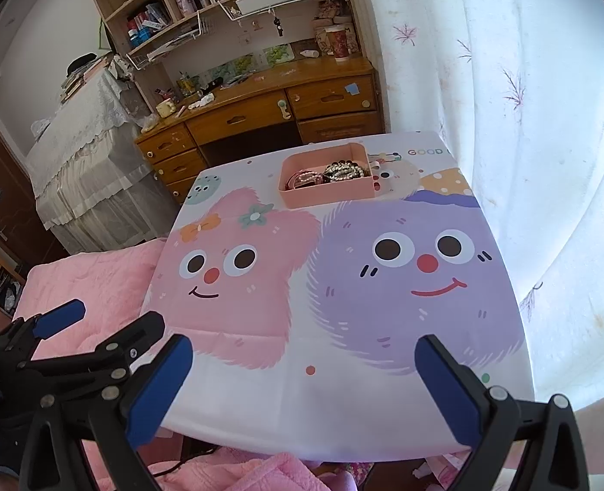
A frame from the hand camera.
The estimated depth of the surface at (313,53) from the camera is 110 centimetres.
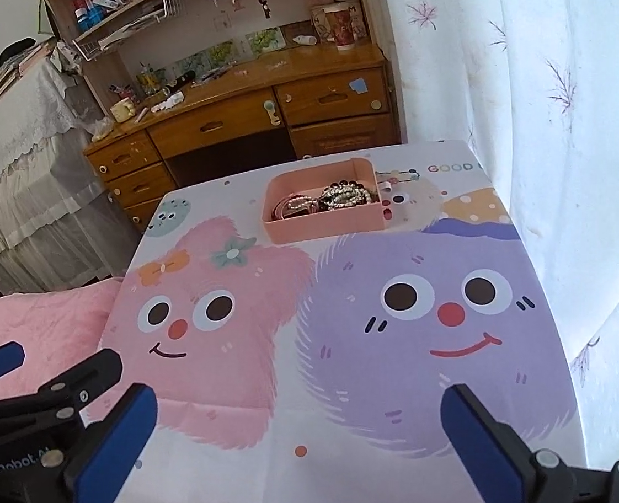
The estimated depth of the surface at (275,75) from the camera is 97 centimetres.
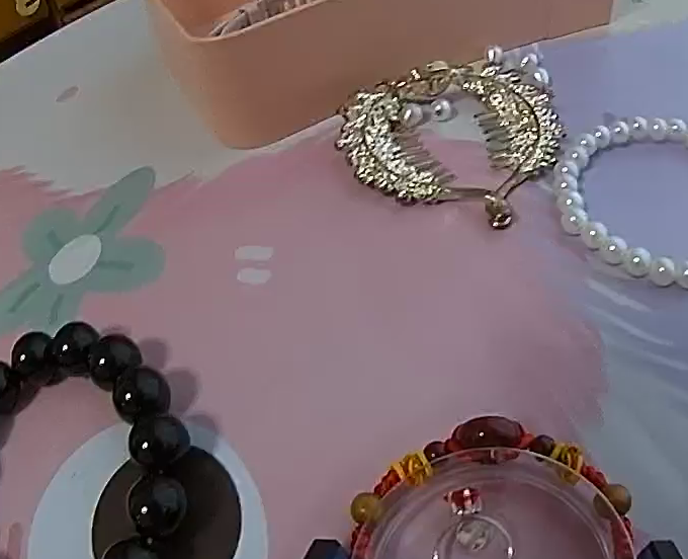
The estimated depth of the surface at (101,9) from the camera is 36 centimetres.
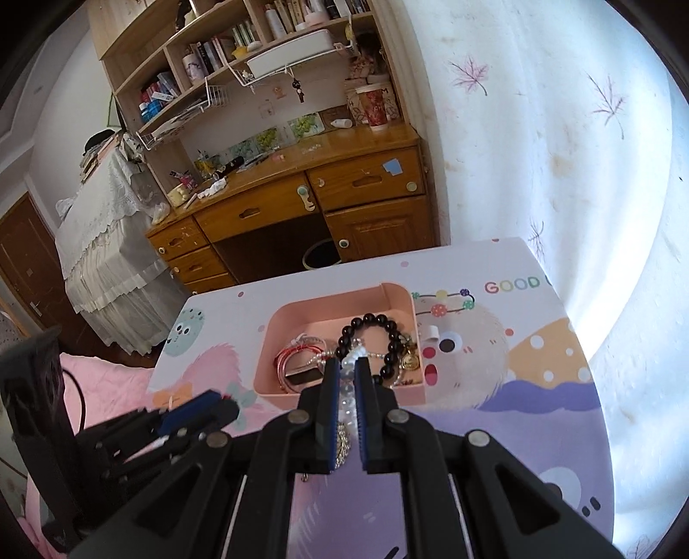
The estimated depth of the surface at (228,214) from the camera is 85 centimetres.
